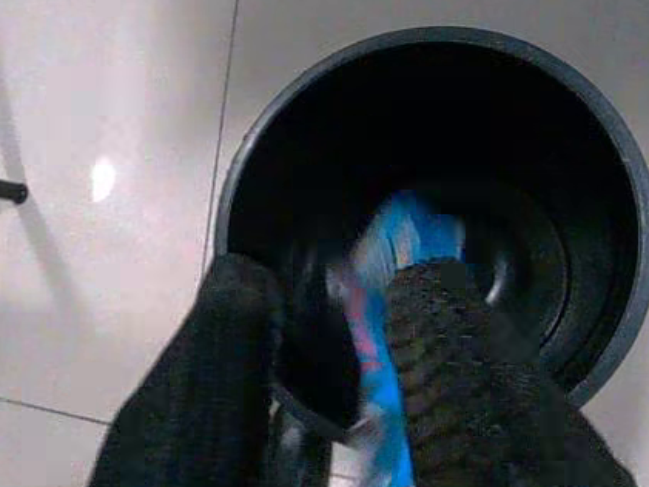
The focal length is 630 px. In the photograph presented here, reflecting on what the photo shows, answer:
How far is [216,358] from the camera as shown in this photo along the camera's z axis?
0.070m

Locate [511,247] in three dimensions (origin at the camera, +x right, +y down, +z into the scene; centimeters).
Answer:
(17.5, 0.4, 59.1)

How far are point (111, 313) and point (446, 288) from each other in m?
0.696

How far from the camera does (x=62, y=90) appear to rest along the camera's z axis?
782 mm

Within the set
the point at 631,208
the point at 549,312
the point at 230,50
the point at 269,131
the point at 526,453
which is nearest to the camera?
the point at 526,453

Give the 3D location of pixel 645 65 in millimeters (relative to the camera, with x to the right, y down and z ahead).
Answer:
(289, -161, 566)

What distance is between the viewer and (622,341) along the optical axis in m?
0.328

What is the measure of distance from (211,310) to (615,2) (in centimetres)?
61.9

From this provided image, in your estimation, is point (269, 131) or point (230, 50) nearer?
point (269, 131)

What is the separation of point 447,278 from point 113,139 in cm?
72.4

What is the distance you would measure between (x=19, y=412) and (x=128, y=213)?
0.294 m

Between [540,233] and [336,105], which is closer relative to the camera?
[336,105]

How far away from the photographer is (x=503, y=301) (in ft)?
1.916

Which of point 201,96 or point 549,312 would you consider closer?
point 549,312

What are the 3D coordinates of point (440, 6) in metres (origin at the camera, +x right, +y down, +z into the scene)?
(0.118, -0.242, 0.634)

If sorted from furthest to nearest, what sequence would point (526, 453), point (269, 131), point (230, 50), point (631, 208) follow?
1. point (230, 50)
2. point (269, 131)
3. point (631, 208)
4. point (526, 453)

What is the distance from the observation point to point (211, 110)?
0.706m

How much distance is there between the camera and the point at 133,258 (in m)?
0.721

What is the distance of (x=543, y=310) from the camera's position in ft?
1.938

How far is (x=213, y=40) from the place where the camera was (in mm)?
715

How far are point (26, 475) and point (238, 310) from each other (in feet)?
2.653

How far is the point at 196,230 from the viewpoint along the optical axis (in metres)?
0.695

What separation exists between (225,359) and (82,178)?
2.464ft
